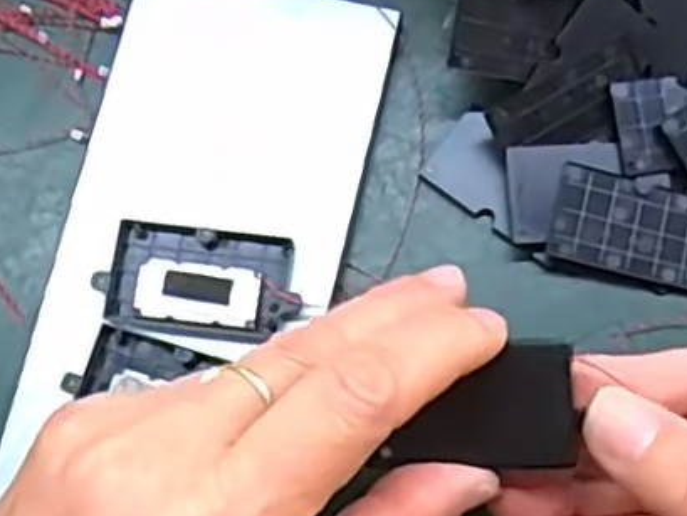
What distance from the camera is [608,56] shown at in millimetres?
301

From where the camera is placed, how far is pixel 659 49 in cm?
30.3

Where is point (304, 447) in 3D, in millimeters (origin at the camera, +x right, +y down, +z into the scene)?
(-7, 36, 196)

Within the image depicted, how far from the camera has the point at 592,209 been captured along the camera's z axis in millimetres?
297

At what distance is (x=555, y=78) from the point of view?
29.9 cm

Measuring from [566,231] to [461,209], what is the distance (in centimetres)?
3.3

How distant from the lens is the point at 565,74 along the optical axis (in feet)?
0.983

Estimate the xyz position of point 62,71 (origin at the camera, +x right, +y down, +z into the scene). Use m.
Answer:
(-0.085, -0.058, 0.331)

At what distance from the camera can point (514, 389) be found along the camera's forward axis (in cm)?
23.7

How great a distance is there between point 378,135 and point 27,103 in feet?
0.357

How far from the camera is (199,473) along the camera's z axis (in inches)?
7.60

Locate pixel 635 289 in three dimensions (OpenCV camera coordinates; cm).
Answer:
(8.7, 0.9, 30.0)

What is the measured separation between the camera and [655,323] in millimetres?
296

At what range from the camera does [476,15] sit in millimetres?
294

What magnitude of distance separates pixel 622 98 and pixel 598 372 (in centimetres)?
9.9
